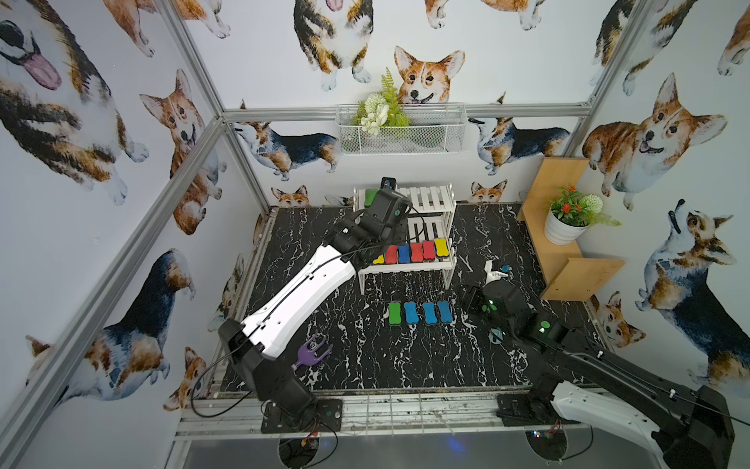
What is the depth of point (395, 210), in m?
0.534
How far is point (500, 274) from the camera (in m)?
0.698
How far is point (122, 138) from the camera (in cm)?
59.7
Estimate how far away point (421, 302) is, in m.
0.954
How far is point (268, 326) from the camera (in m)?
0.424
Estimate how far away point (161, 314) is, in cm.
69.3
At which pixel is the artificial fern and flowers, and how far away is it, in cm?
(376, 112), 80.7 cm
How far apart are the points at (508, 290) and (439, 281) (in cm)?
43.6
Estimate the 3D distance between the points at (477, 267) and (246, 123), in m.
0.935
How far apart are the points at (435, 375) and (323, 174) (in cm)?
81.3
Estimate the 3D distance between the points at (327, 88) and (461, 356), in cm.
90.2
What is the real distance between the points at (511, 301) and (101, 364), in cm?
78.3
